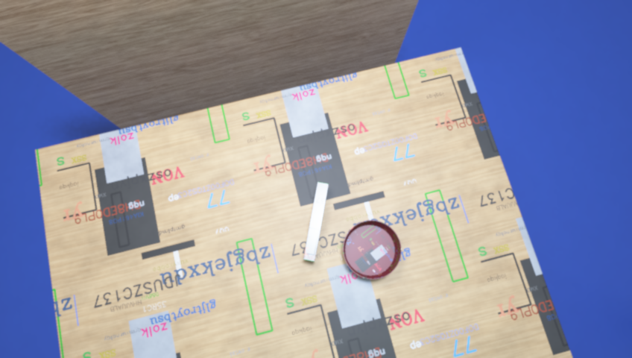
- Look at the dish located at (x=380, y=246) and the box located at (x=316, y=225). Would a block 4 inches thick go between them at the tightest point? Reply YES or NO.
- NO
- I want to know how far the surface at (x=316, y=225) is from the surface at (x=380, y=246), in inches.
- 5 inches
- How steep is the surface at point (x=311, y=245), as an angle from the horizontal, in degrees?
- 0 deg
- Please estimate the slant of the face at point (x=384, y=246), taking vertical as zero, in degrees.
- 90 deg
